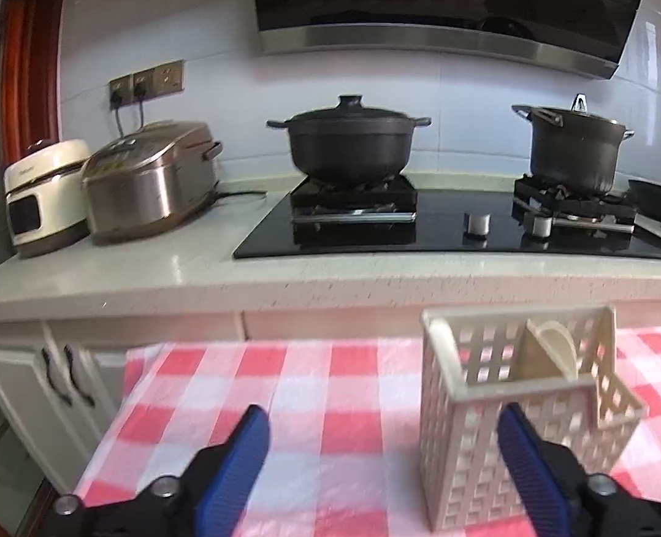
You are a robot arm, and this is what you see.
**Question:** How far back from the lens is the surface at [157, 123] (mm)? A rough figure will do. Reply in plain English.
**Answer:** The distance between the lens and the surface at [157, 123] is 758 mm.

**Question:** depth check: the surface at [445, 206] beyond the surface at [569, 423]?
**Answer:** yep

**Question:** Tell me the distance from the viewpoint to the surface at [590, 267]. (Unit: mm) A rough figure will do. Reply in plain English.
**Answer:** Along the camera's viewing axis, the surface at [590, 267] is 425 mm out.

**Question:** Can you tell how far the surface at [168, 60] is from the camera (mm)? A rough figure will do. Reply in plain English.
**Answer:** Seen from the camera, the surface at [168, 60] lies at a depth of 874 mm.

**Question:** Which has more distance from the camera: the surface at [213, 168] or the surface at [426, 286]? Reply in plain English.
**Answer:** Given the surface at [426, 286] and the surface at [213, 168], the farther one from the lens is the surface at [213, 168].

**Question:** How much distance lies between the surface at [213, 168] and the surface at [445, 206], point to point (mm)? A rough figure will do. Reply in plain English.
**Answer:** Straight-line distance, the surface at [213, 168] to the surface at [445, 206]: 512 mm.

